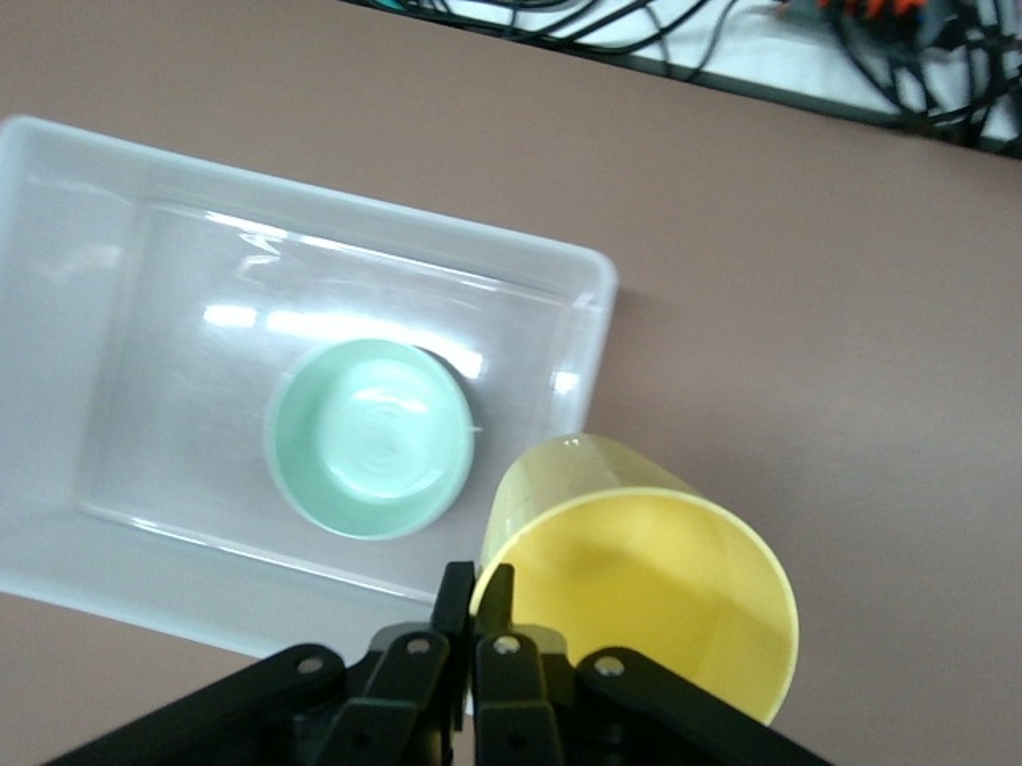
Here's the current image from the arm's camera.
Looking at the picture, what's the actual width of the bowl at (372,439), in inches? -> 5.3
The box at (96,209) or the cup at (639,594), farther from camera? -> box
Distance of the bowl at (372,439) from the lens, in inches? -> 16.1
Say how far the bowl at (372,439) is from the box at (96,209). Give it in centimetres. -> 22.1
